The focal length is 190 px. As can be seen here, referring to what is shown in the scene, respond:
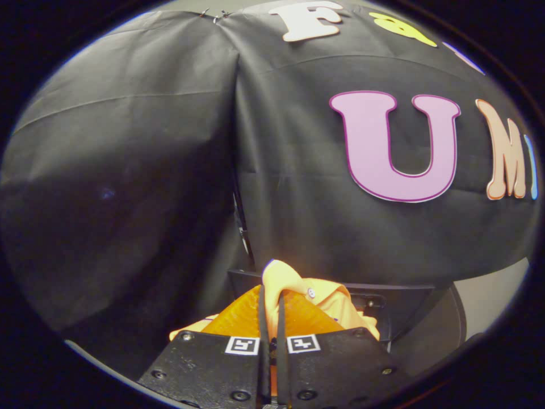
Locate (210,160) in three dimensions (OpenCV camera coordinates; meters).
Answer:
(-0.124, -0.101, 0.348)

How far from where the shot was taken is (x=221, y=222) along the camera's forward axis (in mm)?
419

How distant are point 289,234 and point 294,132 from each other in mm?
299

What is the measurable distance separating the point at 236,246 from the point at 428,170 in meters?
0.520

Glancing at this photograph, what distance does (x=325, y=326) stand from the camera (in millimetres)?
73

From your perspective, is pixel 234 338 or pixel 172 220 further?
pixel 172 220

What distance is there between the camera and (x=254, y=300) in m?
0.109

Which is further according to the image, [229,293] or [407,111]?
[229,293]

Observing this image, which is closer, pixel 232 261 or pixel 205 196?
pixel 205 196

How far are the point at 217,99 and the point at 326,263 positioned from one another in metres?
0.544

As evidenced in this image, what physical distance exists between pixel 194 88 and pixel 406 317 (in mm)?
635

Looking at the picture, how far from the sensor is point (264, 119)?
39.7cm

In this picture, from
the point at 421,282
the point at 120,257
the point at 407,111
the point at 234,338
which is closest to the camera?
the point at 234,338

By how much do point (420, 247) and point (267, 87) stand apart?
0.602 metres

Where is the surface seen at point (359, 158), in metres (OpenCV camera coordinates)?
(0.196, -0.121, 0.380)

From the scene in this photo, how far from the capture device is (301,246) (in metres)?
0.493

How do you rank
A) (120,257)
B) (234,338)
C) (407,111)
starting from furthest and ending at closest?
(407,111), (120,257), (234,338)

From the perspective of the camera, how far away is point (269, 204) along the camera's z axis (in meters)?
0.442

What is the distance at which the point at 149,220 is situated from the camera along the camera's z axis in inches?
10.10

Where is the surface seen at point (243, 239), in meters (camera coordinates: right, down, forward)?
(-0.080, 0.109, 0.496)

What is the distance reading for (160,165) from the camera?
25.8 centimetres

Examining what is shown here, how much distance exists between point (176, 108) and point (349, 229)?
0.487m

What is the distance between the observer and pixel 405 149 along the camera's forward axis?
31.1 cm
